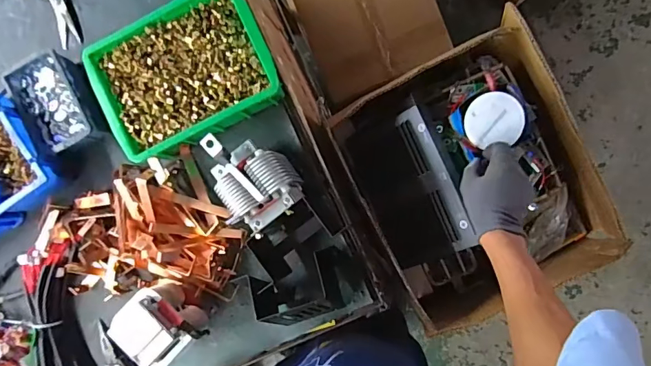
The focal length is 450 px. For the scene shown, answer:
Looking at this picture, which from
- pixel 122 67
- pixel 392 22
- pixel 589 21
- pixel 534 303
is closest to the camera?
pixel 534 303

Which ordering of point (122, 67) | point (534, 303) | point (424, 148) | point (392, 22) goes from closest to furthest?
point (534, 303), point (122, 67), point (424, 148), point (392, 22)

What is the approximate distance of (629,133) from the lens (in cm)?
126.9

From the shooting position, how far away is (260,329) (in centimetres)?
71.2

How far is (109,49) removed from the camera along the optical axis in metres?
0.693

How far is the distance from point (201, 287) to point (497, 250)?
0.438 m

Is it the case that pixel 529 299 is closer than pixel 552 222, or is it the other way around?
pixel 529 299

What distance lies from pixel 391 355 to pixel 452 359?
2.637ft

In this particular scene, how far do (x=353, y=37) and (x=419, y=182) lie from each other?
0.527 m

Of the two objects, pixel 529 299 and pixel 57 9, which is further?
pixel 57 9

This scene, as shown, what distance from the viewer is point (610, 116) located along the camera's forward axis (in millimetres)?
1279

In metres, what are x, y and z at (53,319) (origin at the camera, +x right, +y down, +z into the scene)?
(-0.422, 0.216, 0.737)

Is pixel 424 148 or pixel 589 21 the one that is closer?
pixel 424 148

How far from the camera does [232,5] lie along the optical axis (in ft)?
2.199

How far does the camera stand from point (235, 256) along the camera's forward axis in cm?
69.0

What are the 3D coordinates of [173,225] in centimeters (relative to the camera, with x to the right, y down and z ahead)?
(-23.5, 7.0, 73.3)

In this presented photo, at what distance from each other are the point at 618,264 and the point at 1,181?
1.494m

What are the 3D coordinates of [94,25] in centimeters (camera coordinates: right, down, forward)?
(-35.6, -24.4, 76.2)

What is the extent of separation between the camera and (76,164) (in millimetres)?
746

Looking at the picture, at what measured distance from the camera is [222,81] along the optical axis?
671mm

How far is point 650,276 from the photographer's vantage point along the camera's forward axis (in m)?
1.256

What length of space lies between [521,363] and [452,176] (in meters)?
0.354

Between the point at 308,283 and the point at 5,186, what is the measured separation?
0.488 m
